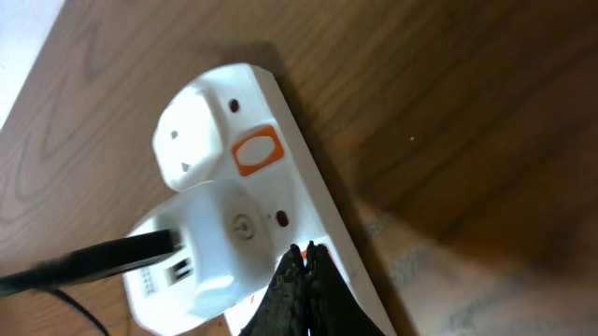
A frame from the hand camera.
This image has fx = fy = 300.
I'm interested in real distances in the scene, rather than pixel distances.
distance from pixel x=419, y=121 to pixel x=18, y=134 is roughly 19 in
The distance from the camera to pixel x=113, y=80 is 10 in.
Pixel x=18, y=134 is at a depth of 15 in.
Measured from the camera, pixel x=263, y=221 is 5 in away.
